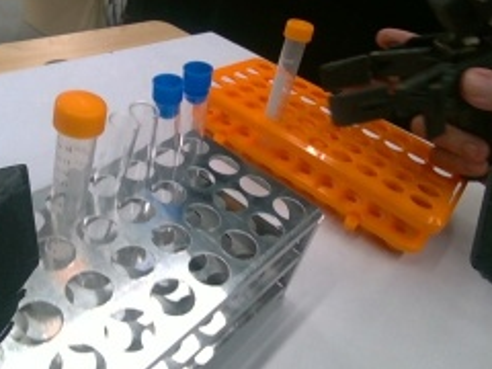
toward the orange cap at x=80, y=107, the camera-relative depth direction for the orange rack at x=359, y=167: closer
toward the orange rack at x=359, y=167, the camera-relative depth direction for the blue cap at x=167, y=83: farther
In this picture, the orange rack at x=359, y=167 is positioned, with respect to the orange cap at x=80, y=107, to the right.
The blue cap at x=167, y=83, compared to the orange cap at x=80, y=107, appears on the right side in the image.
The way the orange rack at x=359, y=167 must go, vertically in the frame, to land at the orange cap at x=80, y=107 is up.
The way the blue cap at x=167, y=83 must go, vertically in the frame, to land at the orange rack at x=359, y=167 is down.
